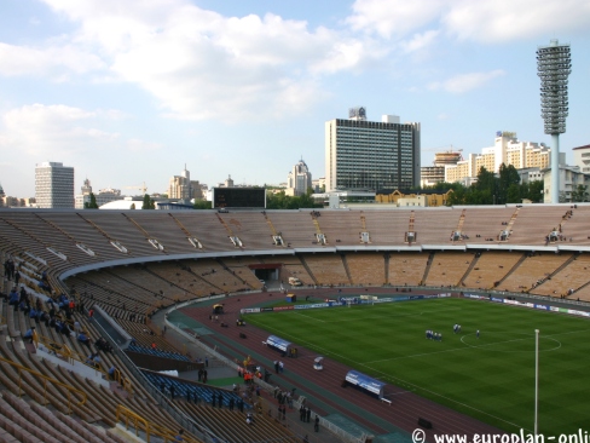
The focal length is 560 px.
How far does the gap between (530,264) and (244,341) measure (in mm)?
41308

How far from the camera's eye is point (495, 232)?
74674 mm

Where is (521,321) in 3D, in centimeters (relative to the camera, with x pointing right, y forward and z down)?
(1934, 4829, 852)

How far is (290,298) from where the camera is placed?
58799mm

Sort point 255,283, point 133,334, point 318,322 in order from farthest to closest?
1. point 255,283
2. point 318,322
3. point 133,334

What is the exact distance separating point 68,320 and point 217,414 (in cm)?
778

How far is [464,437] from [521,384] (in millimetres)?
8274

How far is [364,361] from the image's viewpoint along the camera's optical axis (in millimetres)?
36366

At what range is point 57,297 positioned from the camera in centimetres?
3052

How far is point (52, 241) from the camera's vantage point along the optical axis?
53.9 m

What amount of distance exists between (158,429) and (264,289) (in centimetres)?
5172

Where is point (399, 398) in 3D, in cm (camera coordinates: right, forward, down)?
(550, 2963, 932)

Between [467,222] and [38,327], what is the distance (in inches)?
2646

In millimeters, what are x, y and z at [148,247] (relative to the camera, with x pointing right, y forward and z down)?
(-17146, 64726, 3034)

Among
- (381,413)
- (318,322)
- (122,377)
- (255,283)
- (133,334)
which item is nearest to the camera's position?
(122,377)

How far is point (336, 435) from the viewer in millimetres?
24968

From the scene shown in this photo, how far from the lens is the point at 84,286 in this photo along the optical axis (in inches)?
1976

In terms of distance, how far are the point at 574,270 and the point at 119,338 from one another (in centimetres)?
5162

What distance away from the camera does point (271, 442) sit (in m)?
22.5

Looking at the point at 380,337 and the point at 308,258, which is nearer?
the point at 380,337

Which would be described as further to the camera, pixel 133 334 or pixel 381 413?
pixel 133 334

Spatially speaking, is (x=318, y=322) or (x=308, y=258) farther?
(x=308, y=258)

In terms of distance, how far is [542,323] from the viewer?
4735 centimetres
